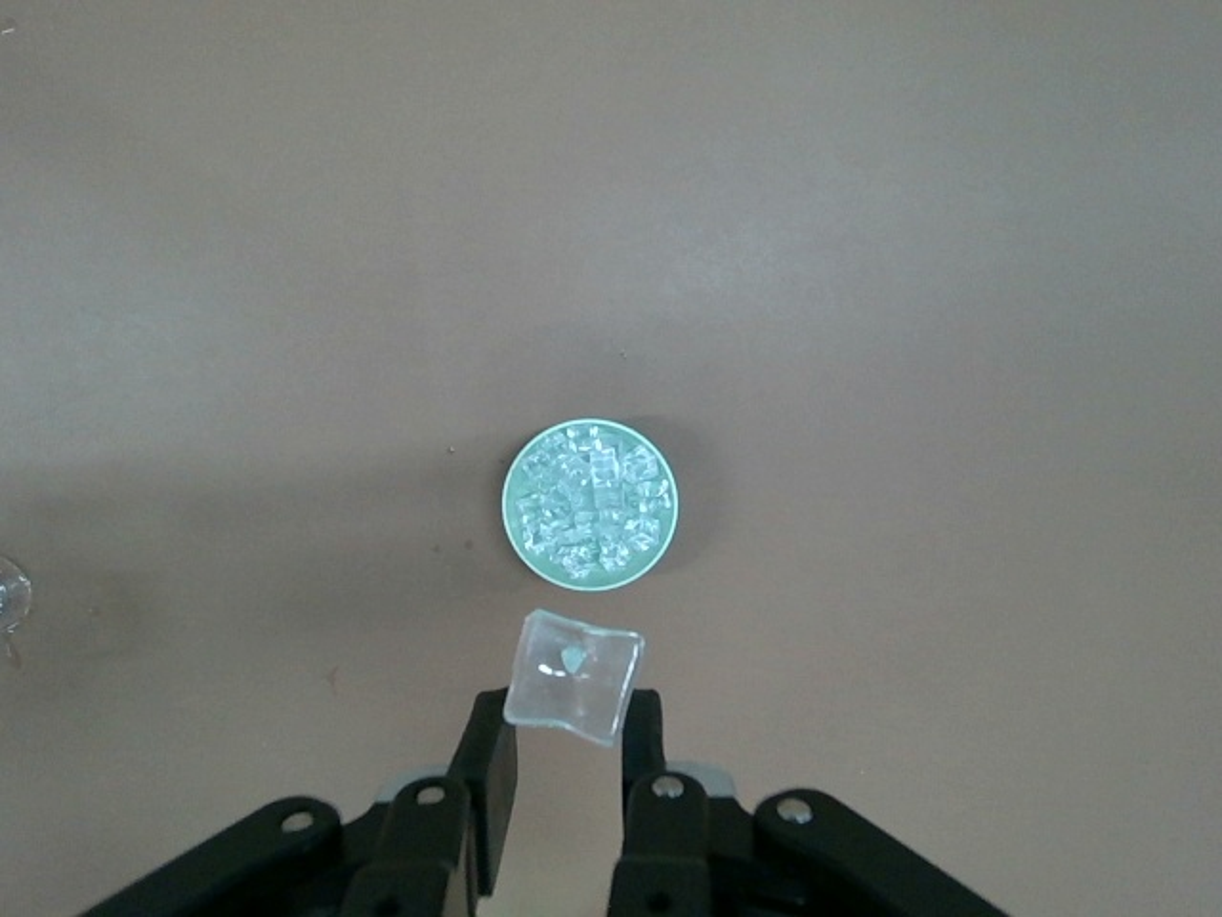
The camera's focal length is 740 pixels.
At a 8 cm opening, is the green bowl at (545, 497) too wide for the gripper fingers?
Yes
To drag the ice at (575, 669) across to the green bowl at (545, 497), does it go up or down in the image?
Up
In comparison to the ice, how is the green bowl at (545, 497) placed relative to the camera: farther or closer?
Farther
